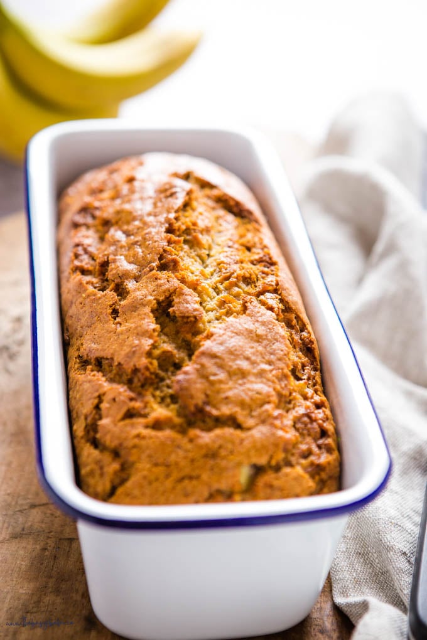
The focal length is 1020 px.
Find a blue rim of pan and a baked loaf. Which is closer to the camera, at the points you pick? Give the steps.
Blue rim of pan: pixel (181, 521), depth ≈ 38.2 cm
Baked loaf: pixel (186, 342), depth ≈ 46.5 cm
Depths: 38.2 < 46.5
Closer: blue rim of pan
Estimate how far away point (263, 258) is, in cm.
51.2
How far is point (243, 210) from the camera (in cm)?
54.9
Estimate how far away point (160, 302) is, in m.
0.476
